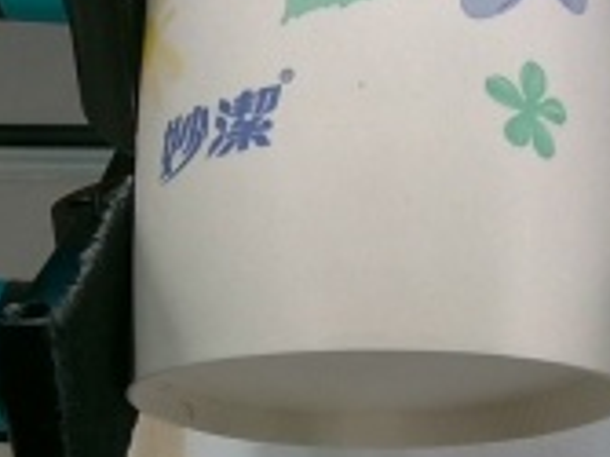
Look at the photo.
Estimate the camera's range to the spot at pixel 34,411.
7.3 centimeters

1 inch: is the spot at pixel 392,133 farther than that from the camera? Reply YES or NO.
YES

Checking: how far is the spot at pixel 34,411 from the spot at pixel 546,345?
4.8 centimeters

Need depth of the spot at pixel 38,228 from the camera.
115.1 centimeters

